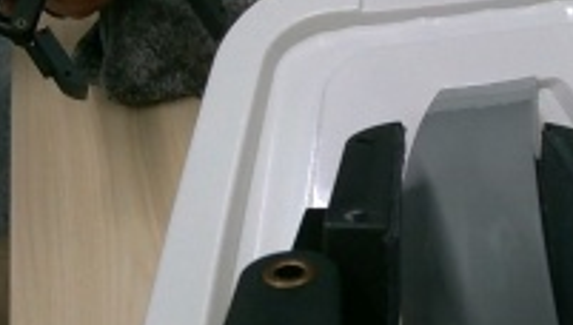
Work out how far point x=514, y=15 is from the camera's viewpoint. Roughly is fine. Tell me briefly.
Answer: Roughly 18 centimeters from the viewpoint.
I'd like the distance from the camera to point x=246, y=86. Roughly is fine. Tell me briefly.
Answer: The camera is 18 centimeters from point x=246, y=86.
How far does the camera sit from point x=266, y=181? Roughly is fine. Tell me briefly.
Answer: 17 centimeters or so.
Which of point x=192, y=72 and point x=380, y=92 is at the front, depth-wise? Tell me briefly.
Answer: The closer one is point x=380, y=92.
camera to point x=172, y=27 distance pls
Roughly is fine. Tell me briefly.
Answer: I'd say 45 centimeters.
